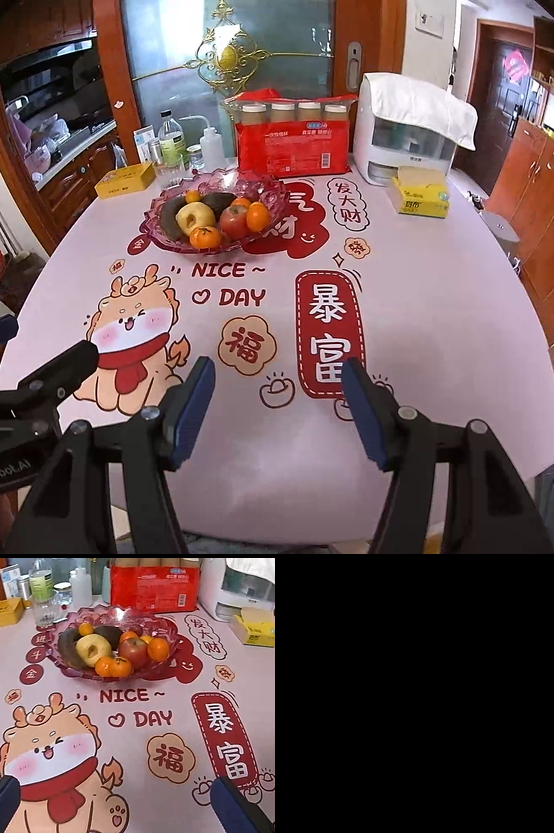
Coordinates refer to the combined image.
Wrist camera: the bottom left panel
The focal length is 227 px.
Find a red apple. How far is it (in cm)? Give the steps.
Pixel: (134, 650)
Edges: (123, 640), (147, 662)
Size in the image = sqrt((147 - 123)^2 + (662 - 640)^2) = 33 px
Actual size ≈ 6.4 cm
Distance = focal length * actual size / size in the image = 227 * 6.4 / 33 = 44.0 cm
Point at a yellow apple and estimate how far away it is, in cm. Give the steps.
Pixel: (92, 649)
Edges: (80, 658), (105, 639)
Size in the image = sqrt((105 - 80)^2 + (658 - 639)^2) = 31 px
Actual size ≈ 6.2 cm
Distance = focal length * actual size / size in the image = 227 * 6.2 / 31 = 45.4 cm
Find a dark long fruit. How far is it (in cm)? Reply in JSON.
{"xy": [66, 647], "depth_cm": 41.9}
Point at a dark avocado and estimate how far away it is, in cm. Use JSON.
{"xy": [108, 633], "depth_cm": 46.9}
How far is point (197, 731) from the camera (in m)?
0.380
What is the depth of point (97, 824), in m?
0.288
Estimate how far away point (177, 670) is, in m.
0.475
